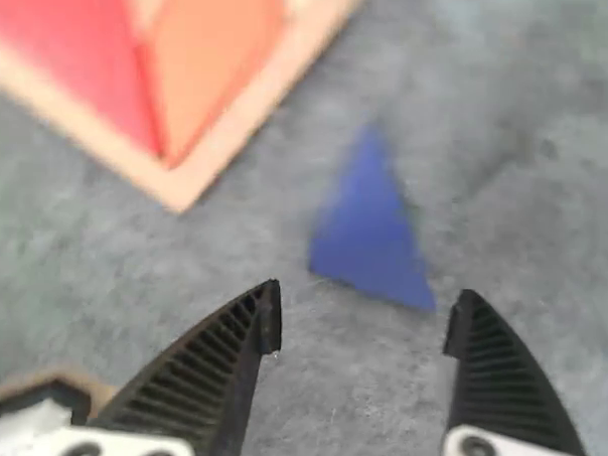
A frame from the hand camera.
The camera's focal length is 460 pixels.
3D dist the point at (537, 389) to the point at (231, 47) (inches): 4.1
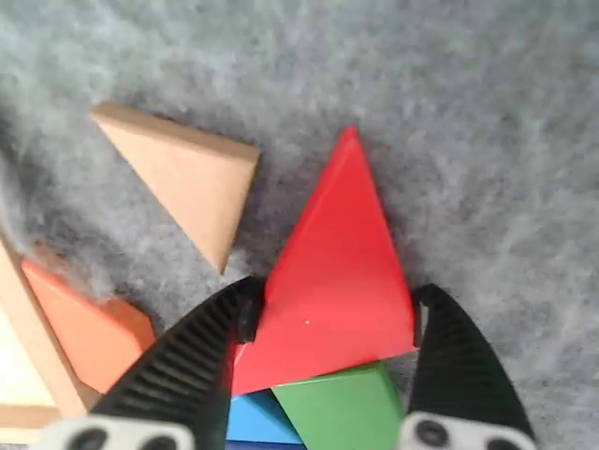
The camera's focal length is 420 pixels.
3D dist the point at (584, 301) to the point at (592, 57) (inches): 2.5
